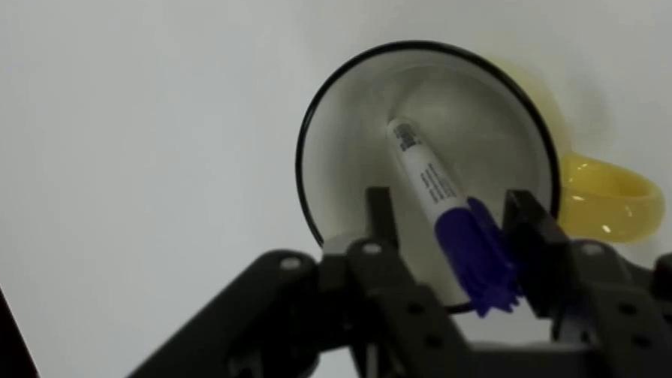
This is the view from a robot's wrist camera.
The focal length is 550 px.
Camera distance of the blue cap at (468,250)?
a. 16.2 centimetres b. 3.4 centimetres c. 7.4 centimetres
a.
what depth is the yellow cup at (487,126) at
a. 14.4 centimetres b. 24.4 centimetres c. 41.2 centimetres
b.
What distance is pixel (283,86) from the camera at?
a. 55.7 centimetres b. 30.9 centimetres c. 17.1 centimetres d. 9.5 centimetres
b.
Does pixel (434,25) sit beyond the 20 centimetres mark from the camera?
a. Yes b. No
a.
